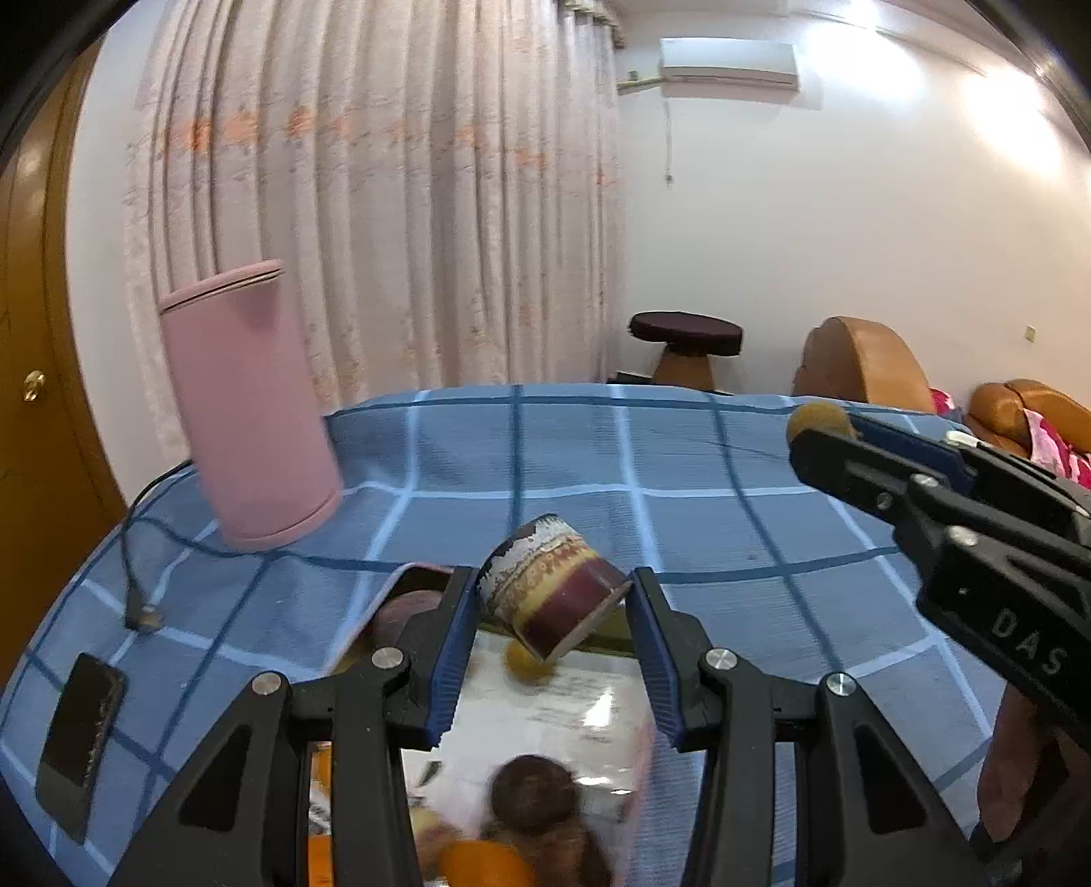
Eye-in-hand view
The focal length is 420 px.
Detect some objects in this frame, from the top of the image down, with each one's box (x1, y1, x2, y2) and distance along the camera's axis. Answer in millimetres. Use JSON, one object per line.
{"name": "pink cylindrical container", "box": [160, 261, 342, 551], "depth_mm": 277}
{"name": "dark round stool", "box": [629, 311, 743, 391], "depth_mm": 1928}
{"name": "brown leather chair", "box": [792, 317, 935, 413], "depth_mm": 1106}
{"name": "dark brown round fruit", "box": [490, 755, 579, 836], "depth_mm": 134}

